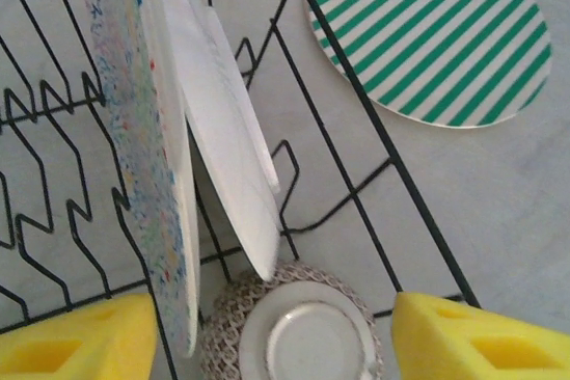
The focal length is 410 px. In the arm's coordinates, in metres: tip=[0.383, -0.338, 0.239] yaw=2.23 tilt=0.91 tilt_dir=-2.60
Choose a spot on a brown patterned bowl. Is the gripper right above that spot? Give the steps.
Brown patterned bowl: pixel (291, 342)
Going straight down, the gripper lands at: (232, 340)
Offset right in the picture ≈ 0.028 m
Offset up in the picture ≈ -0.001 m
Picture right, in the arm's axes = (cos(yaw), sin(yaw)) = (cos(2.23), sin(2.23)) = (-0.612, 0.790)
Picture up, in the arm's axes = (-sin(yaw), cos(yaw)) = (-0.790, -0.612)
Move = offset right × picture right + offset up × picture up = 0.028 × (-0.612, 0.790) + (-0.001) × (-0.790, -0.612) = (-0.016, 0.023) m
Target = tip + move = (0.383, -0.338) + (-0.016, 0.023) = (0.367, -0.315) m
Length of the move = √((-0.016)² + 0.023²) = 0.028 m
Lined up (within 0.02 m)? 0.028 ≥ 0.02, so no
